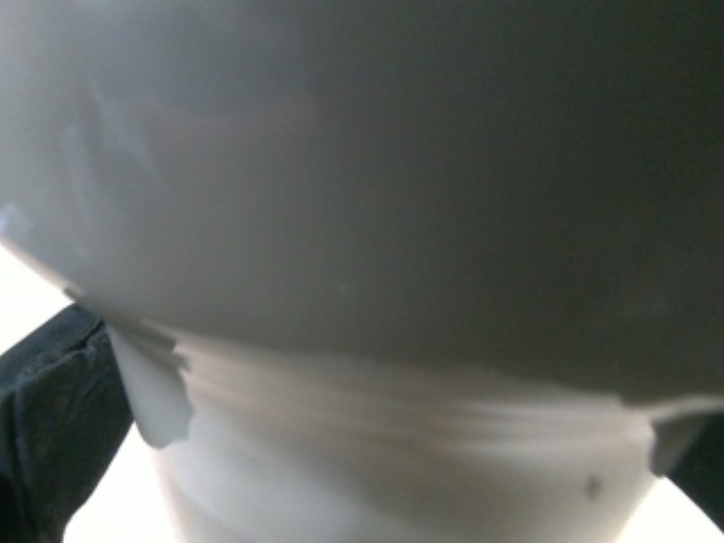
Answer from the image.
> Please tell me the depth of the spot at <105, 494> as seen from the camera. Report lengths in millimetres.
163 millimetres
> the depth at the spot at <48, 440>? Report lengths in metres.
0.061 metres
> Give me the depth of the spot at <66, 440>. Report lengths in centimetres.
6.5 centimetres
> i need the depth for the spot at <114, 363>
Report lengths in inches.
3.0 inches
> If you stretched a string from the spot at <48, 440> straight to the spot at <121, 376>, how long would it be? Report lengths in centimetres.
1.6 centimetres
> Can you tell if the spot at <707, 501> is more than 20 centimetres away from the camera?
no
